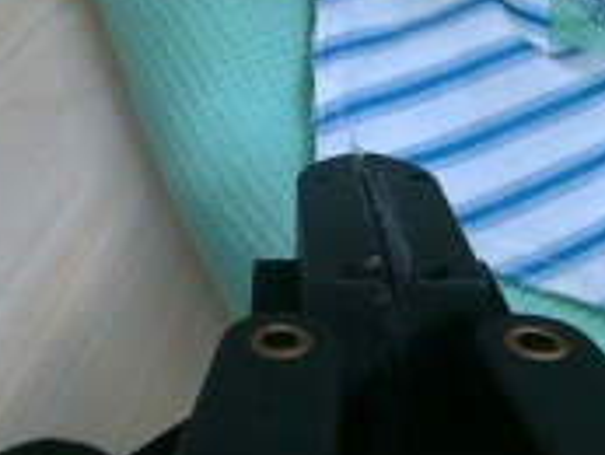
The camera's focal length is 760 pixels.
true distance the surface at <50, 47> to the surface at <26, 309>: 6 cm.
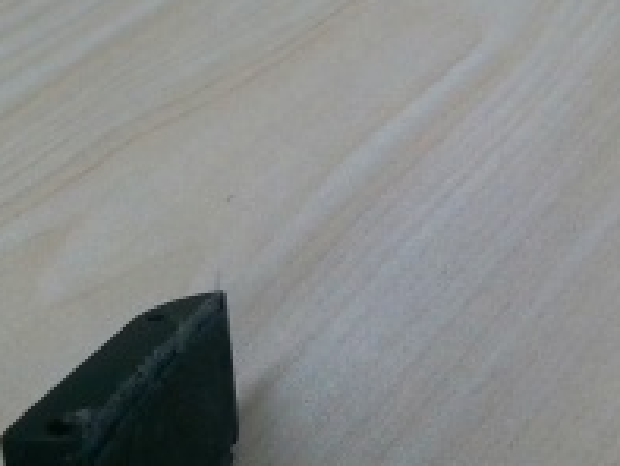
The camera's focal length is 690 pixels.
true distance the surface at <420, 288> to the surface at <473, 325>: 1 cm.
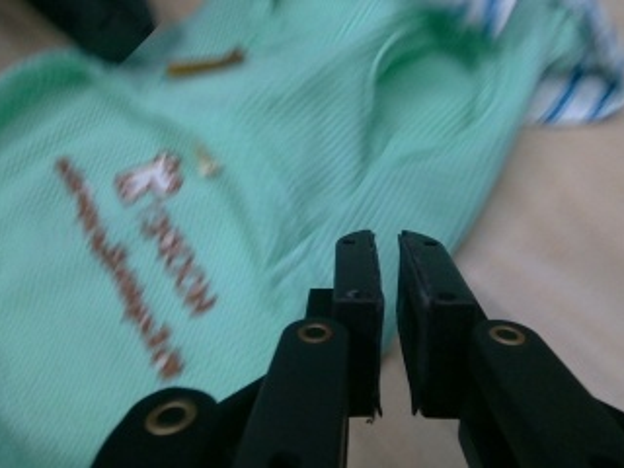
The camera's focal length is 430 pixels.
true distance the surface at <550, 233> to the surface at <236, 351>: 10 cm.
